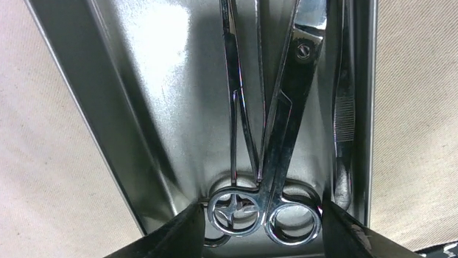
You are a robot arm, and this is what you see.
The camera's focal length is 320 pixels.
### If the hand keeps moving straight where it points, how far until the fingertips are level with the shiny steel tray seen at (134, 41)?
The shiny steel tray seen at (134, 41) is 2.6 centimeters ahead.

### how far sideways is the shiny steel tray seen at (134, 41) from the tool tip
About 4.5 centimeters left.

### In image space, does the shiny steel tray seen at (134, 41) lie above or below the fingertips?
In the camera image, the shiny steel tray seen at (134, 41) is above the fingertips.

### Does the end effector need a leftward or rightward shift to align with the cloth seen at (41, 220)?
Left, I think.

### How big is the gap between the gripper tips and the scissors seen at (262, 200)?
About 0.9 centimeters from the scissors seen at (262, 200).

